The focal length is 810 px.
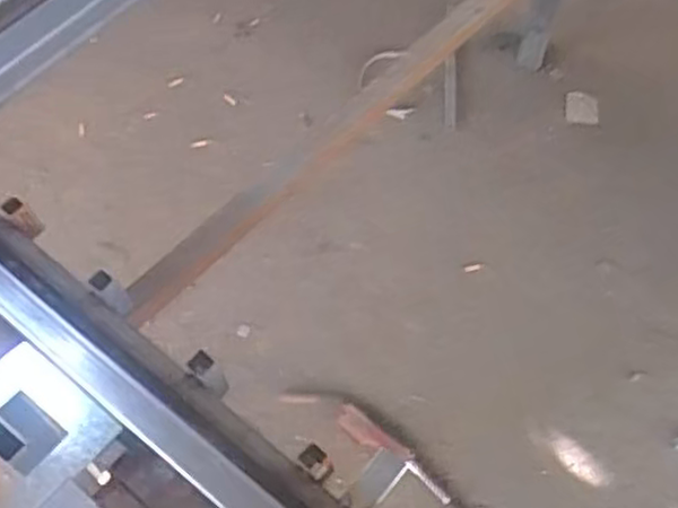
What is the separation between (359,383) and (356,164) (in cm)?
46.1

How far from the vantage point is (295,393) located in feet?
4.721

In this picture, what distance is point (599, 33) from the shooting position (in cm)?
189.3

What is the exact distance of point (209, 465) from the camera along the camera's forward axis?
2.022 feet

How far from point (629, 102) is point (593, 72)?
11.1cm

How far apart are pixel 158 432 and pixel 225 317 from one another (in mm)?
885

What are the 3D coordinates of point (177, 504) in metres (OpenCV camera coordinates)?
(-0.124, 0.193, 0.615)

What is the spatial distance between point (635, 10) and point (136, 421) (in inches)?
66.17

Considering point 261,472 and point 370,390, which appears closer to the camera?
point 261,472

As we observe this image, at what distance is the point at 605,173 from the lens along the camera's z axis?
1.667 meters

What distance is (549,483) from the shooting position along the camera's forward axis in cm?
136.5

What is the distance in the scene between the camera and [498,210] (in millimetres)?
1629

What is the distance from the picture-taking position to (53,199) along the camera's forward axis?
1.699 m

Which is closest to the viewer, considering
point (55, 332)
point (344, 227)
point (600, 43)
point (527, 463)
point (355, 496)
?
point (355, 496)

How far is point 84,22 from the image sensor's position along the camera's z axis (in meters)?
0.846

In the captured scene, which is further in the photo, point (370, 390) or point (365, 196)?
point (365, 196)

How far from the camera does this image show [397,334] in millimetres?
1498

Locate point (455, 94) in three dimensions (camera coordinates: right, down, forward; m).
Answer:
(0.247, -0.337, 1.733)

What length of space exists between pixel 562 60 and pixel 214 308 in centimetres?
97.2

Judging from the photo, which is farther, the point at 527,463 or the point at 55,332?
the point at 527,463

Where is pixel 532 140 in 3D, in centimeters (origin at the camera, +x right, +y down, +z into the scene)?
(40.5, -23.7, 171.2)

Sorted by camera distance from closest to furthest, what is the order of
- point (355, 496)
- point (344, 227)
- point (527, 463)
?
point (355, 496) → point (527, 463) → point (344, 227)

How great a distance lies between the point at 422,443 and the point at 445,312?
0.253 m
